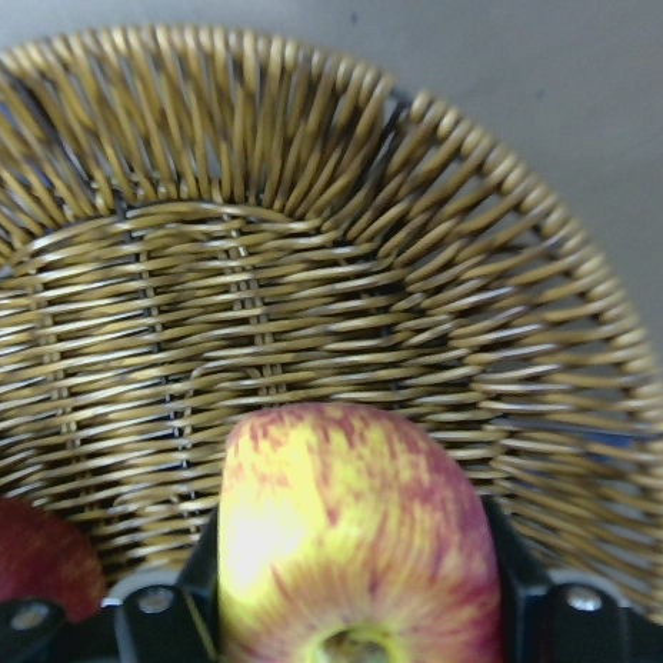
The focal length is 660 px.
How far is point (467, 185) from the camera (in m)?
0.174
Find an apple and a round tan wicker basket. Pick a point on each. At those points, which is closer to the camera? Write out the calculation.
Apple: pixel (357, 552), depth ≈ 11.6 cm
Round tan wicker basket: pixel (119, 240), depth ≈ 20.6 cm
Compare the depths: 11.6 < 20.6
Closer: apple
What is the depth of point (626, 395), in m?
0.173
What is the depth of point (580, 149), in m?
0.202
